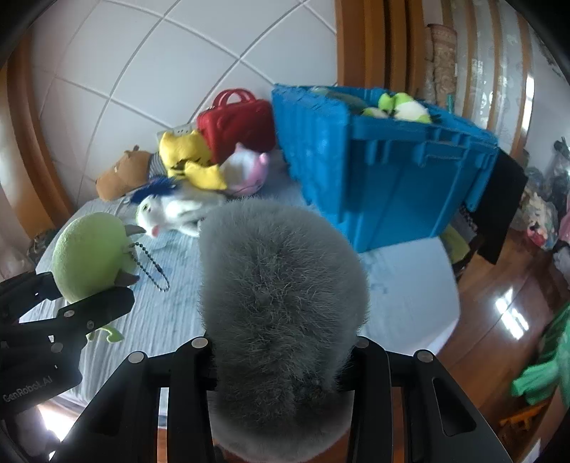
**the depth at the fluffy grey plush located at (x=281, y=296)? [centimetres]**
approximately 8 centimetres

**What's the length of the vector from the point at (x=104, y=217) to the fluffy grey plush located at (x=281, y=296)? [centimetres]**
approximately 12 centimetres

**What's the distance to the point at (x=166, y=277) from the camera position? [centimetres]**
approximately 44 centimetres

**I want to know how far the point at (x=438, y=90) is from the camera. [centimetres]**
approximately 78 centimetres

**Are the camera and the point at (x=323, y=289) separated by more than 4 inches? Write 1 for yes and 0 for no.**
0

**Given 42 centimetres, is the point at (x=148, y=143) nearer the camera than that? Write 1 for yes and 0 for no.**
0

